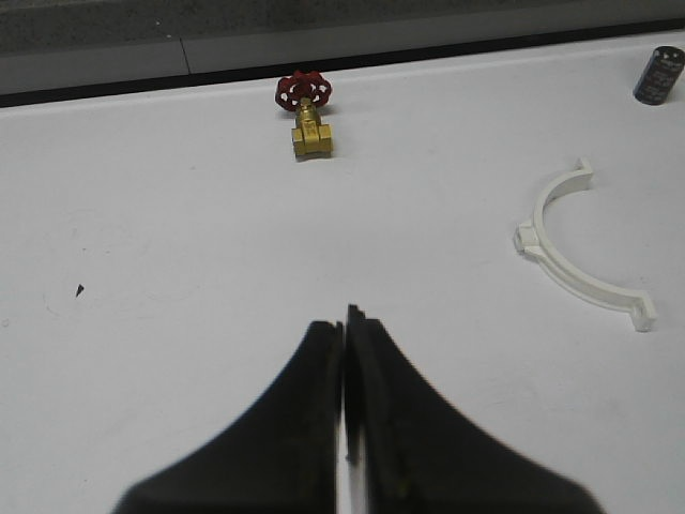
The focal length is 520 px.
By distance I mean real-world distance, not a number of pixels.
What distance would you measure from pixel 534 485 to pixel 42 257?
1.394ft

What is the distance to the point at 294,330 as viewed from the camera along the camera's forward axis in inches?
14.35

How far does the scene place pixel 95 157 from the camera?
470mm

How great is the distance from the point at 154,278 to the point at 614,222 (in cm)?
35.7

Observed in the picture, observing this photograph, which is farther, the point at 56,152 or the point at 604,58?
the point at 604,58

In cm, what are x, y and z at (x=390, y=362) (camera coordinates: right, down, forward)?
(0.9, 2.4, 9.9)

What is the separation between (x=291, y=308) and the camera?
374 millimetres

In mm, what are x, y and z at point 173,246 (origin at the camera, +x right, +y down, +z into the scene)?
(-132, 11, 409)

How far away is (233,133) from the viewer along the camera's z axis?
489 mm

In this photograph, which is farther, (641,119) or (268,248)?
(641,119)

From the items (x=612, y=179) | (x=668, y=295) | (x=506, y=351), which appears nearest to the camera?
(x=506, y=351)

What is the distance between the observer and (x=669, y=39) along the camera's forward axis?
0.57 metres

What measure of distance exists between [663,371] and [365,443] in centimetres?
33.5

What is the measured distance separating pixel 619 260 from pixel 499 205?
0.10 metres

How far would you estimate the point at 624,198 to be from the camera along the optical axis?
431 millimetres

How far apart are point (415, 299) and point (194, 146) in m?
0.25

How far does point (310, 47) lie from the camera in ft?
1.75

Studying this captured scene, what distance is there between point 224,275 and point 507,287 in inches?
8.22

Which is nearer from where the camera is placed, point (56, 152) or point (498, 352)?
point (498, 352)

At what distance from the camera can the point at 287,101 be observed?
0.49 metres

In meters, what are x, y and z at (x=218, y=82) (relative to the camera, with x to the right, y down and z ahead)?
(-0.128, -0.154, 0.541)

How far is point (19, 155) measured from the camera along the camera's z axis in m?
0.47

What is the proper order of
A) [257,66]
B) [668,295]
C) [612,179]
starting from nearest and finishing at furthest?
1. [668,295]
2. [612,179]
3. [257,66]
